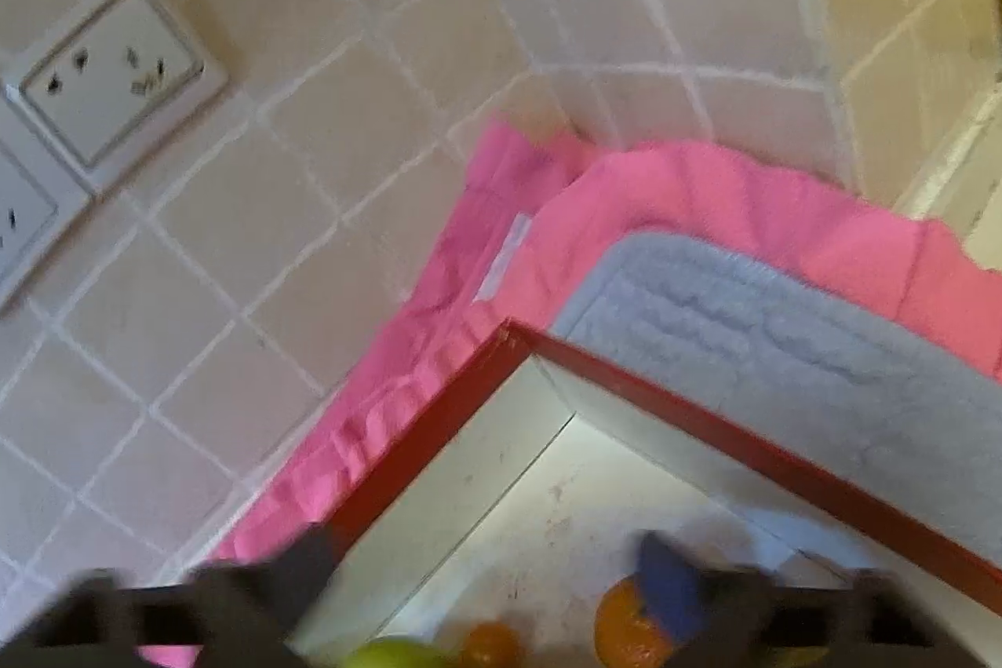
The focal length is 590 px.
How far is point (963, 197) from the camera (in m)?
0.222
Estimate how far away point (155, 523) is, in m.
0.312
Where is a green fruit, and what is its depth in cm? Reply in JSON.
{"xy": [394, 666], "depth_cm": 17.0}
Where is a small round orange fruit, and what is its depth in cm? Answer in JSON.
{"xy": [493, 648], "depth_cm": 20.3}
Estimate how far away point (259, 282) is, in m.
0.288
